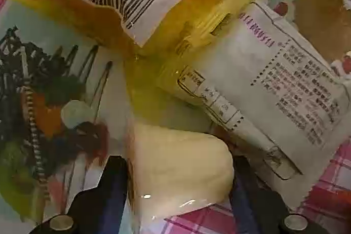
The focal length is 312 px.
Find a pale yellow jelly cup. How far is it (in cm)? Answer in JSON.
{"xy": [180, 172], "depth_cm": 10.1}
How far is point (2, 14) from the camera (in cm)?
13.7
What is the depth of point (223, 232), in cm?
11.7
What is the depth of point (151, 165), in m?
0.101
